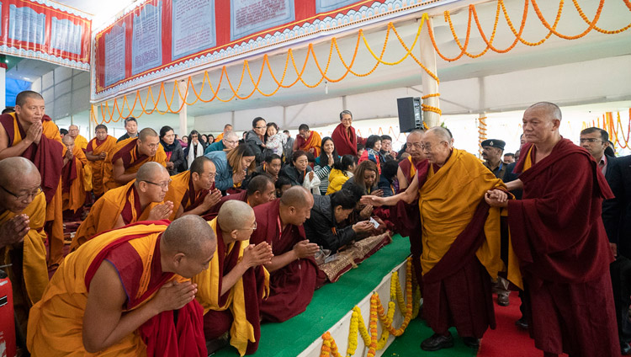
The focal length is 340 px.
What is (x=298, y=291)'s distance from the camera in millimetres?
2523

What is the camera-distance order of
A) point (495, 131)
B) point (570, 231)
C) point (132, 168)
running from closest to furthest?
point (570, 231)
point (132, 168)
point (495, 131)

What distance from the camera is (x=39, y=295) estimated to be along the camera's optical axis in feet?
7.40

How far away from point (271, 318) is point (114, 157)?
112 inches

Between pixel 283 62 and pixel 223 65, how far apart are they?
1932mm

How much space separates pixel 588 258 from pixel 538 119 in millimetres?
949

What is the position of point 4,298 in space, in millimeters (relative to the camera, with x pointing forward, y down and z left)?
(1603, 559, 1449)

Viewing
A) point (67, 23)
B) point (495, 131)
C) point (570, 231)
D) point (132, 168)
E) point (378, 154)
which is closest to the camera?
point (570, 231)

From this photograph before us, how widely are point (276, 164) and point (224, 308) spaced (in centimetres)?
249

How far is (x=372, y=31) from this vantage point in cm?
535

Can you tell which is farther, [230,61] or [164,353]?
[230,61]

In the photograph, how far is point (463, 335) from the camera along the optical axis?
99.9 inches

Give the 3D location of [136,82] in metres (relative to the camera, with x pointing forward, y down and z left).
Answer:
(8.88, -2.49, 4.62)

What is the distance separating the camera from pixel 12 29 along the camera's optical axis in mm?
8336

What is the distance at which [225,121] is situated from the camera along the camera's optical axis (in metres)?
15.3

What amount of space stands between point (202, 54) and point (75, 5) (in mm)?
5282

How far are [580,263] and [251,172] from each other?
3.58 m

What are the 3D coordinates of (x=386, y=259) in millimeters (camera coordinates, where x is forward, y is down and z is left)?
(3580, 845, -740)

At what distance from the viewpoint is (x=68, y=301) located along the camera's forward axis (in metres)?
1.47

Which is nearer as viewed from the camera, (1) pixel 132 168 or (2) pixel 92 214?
(2) pixel 92 214

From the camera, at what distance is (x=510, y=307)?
3.35m

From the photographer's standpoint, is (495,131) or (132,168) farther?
(495,131)

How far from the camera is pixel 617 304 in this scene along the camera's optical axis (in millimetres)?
2658
